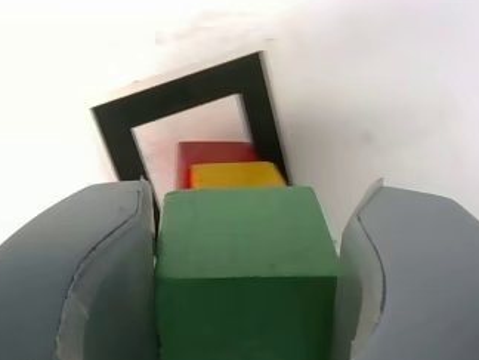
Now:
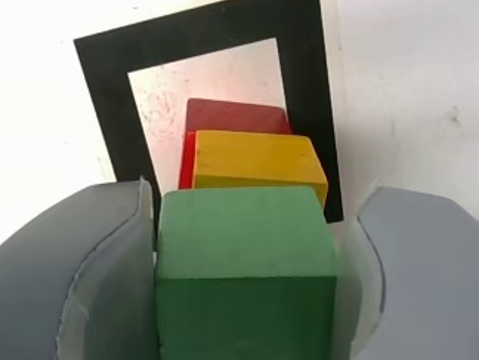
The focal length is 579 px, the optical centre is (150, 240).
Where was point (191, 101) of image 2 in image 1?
[181, 143]
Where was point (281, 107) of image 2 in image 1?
[249, 142]
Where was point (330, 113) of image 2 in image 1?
[281, 142]
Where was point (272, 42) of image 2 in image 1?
[236, 96]
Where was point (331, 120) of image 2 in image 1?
[283, 147]
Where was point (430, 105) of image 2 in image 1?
[351, 130]
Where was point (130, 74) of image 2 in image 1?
[133, 129]
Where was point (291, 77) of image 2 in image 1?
[252, 121]
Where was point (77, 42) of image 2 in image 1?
[93, 109]
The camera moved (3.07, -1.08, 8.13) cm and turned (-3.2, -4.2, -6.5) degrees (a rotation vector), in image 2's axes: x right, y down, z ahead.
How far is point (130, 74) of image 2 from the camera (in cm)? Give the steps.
Match in image 1: (133, 129)
Lens distortion: small
Without the rotation = (133, 129) rotated by (3.2, 4.2, 6.5) degrees = (190, 96)
Shift in x = 190 − 130 = 60 px
Pixels from centre = 190 − 150 = 40 px
Depth = (focal length × move right − pixels from centre × move ahead) ÷ shift = (579 × 3.07 − 40 × 8.13) ÷ 60 = (1777.53 − 325.2) ÷ 60 = 1452.33 ÷ 60 = 24.2 cm
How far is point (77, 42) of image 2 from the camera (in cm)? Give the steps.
Match in image 1: (93, 109)
Lens distortion: small
Without the rotation = (93, 109) rotated by (3.2, 4.2, 6.5) degrees = (152, 72)
Shift in x = 152 − 77 = 75 px
Pixels from centre = 152 − 150 = 2 px
Depth = (focal length × move right − pixels from centre × move ahead) ÷ shift = (579 × 3.07 − 2 × 8.13) ÷ 75 = (1777.53 − 16.26) ÷ 75 = 1761.27 ÷ 75 = 23.5 cm
